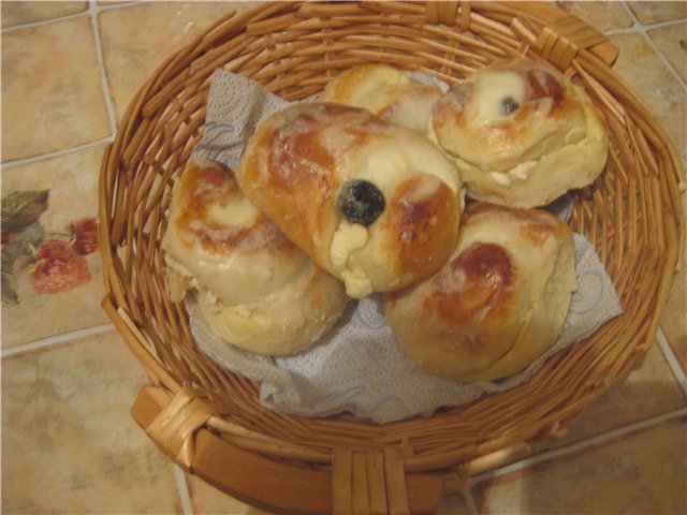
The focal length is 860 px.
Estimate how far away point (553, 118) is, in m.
0.396
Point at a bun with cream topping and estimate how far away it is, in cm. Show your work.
Location: (355, 193)
Edges: (254, 135), (452, 251)
Size in the image = sqrt((452 - 254)**2 + (251 - 135)**2) = 229 px
Real size ~ 10.0 cm
Distance = focal length * real size / size in the image = 860 * 10.0 / 229 = 37.6 cm
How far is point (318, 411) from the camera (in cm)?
40.6
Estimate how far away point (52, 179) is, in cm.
50.4
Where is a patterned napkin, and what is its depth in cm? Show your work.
Location: (364, 327)
Edges: (193, 157), (496, 392)
Size in the image = sqrt((496 - 193)**2 + (392 - 157)**2) = 383 px
Real size ~ 18.8 cm
Distance = focal length * real size / size in the image = 860 * 18.8 / 383 = 42.2 cm
